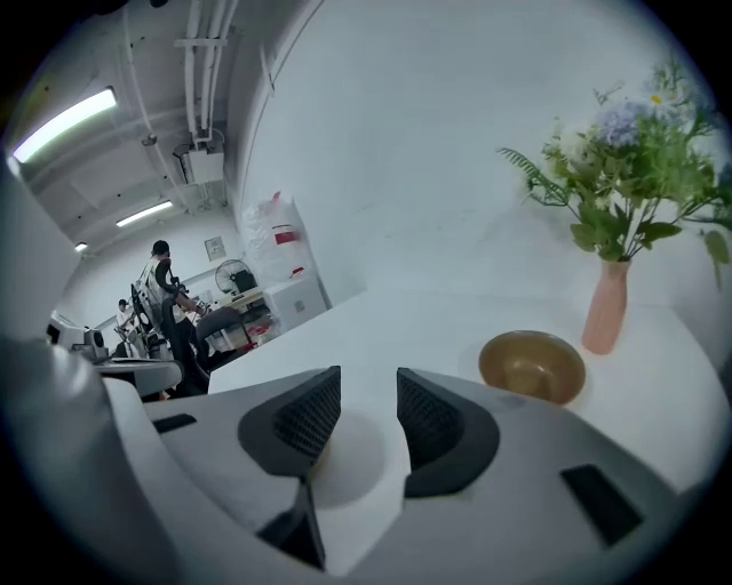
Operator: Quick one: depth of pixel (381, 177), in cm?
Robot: About 46.6 centimeters.
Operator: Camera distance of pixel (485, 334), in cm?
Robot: About 26.7 centimeters from the camera.
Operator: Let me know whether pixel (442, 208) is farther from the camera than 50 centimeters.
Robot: No
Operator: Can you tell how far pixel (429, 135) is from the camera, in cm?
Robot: 31.8 centimeters from the camera.
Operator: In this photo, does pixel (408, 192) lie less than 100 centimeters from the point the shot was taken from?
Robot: Yes
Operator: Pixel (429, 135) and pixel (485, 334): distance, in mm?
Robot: About 451 millimeters, straight-line.
